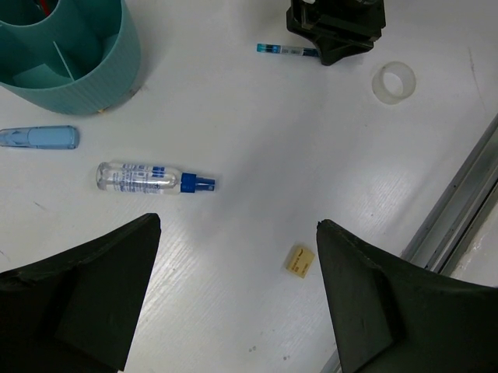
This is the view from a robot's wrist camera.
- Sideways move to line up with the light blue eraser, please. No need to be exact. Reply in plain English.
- Probably 23 cm left.
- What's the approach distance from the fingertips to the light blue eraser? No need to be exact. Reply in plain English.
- 18 cm.
